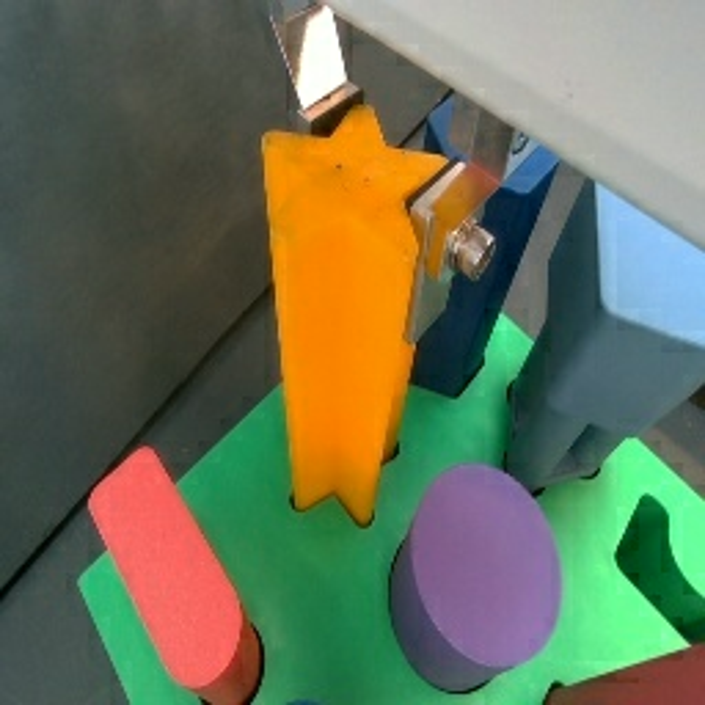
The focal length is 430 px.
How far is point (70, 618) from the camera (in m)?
0.21
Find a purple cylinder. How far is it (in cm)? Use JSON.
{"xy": [475, 565], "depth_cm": 13.0}
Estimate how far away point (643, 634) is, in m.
0.17
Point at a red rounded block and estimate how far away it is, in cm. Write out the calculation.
Location: (166, 565)
Edges: (136, 605), (219, 562)
Size in the image = sqrt((219 - 136)**2 + (605 - 562)**2) = 93 px
Real size ~ 2.7 cm
Distance from the camera = focal length * real size / size in the image = 430 * 2.7 / 93 = 12.5 cm
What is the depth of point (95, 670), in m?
0.21
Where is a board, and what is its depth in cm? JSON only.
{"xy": [565, 665], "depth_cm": 16.6}
